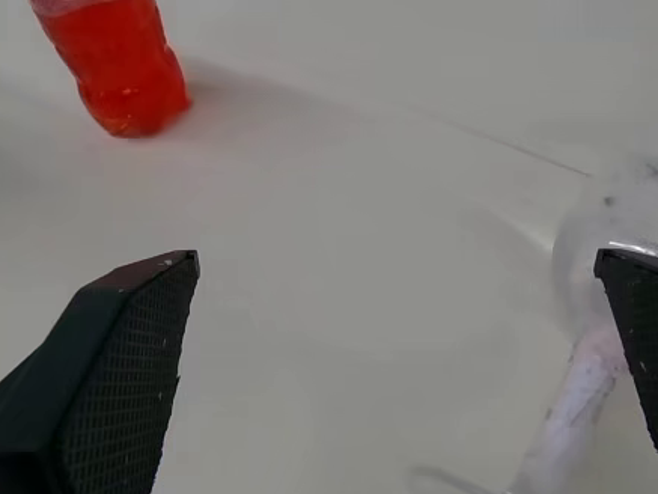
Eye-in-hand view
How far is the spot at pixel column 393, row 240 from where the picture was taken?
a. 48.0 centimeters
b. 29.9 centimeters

b. 29.9 centimeters

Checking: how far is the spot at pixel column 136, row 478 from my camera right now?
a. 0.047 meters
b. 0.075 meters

b. 0.075 meters

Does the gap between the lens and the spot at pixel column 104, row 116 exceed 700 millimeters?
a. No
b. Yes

a. No

